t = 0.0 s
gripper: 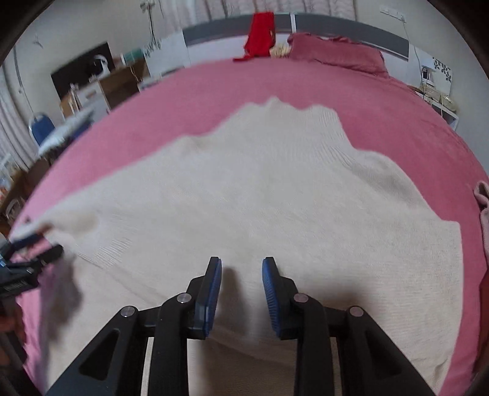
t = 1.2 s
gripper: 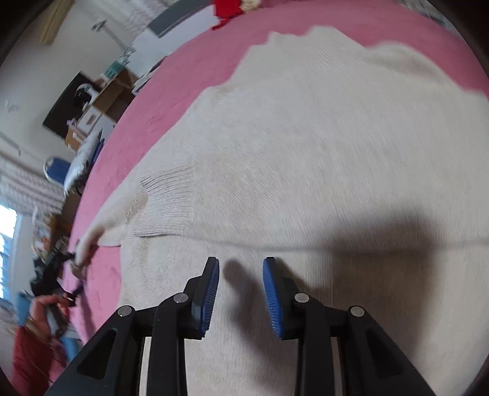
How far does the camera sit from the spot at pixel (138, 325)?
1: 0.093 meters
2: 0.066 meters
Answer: 2
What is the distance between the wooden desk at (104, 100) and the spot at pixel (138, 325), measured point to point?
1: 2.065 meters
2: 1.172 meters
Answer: 1
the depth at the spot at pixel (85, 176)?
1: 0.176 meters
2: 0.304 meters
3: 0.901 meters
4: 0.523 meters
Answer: 3
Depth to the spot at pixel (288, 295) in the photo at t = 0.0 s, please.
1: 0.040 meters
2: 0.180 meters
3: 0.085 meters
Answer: 3
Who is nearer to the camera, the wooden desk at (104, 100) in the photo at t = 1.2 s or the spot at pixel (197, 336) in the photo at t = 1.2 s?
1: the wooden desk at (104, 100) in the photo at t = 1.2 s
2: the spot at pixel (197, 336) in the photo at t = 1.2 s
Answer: 2
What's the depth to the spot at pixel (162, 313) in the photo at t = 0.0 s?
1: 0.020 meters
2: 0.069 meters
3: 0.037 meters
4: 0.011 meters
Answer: 2
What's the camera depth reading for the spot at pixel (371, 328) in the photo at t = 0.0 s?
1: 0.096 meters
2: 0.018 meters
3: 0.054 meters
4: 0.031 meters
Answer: 3
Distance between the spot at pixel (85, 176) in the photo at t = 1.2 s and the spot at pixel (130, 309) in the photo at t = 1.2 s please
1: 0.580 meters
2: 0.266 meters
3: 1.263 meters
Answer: 3
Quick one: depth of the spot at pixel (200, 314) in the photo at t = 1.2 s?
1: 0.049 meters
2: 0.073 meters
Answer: 2
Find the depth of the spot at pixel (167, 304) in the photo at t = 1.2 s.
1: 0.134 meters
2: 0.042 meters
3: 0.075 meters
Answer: 3
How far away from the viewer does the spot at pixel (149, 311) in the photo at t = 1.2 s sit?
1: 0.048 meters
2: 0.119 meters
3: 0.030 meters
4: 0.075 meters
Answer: 4
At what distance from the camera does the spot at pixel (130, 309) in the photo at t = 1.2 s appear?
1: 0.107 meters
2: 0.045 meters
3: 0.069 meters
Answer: 3
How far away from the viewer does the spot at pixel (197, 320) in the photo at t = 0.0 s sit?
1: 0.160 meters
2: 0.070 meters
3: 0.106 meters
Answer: 2
